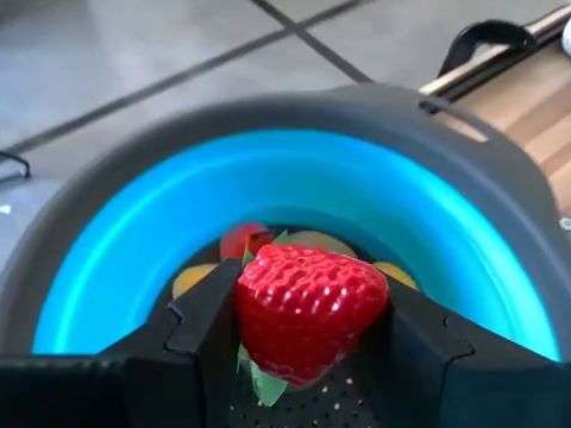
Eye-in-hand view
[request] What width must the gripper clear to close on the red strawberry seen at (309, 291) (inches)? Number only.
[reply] 1.2
